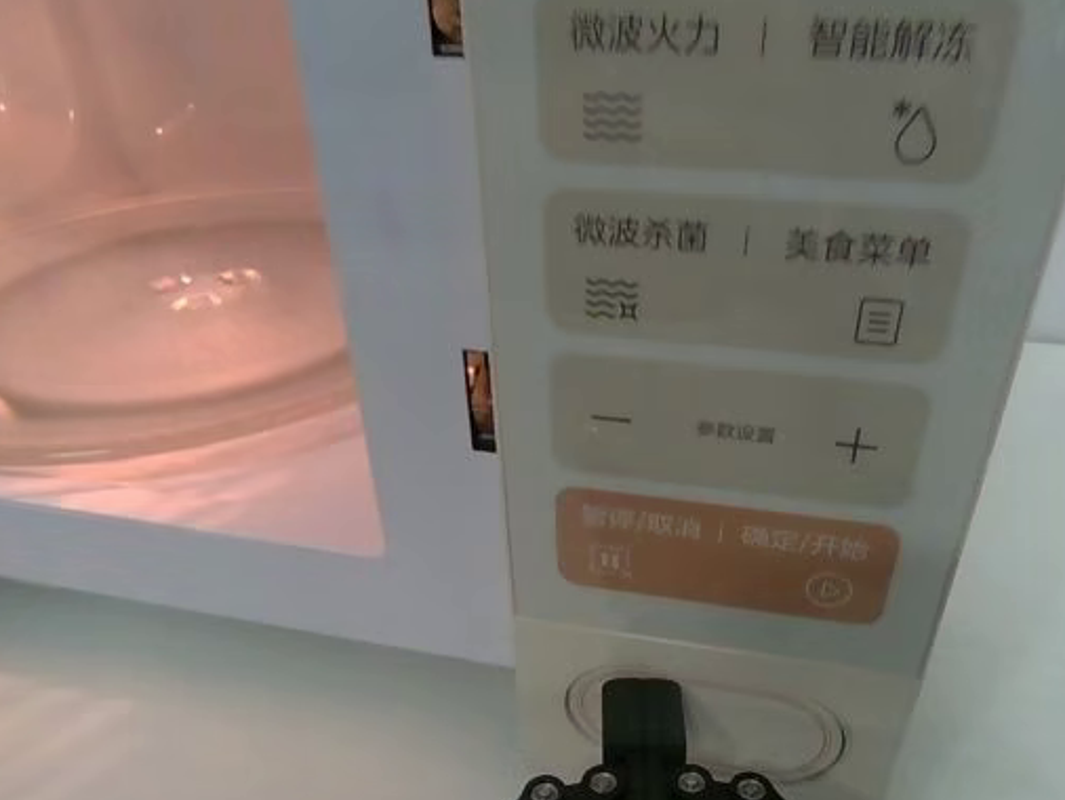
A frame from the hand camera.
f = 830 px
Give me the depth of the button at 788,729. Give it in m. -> 0.166 m from the camera.
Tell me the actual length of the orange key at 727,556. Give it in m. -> around 0.059 m
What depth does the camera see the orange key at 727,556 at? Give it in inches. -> Close to 5.8 in.
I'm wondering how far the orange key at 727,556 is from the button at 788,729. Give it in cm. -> Just about 4.6 cm.
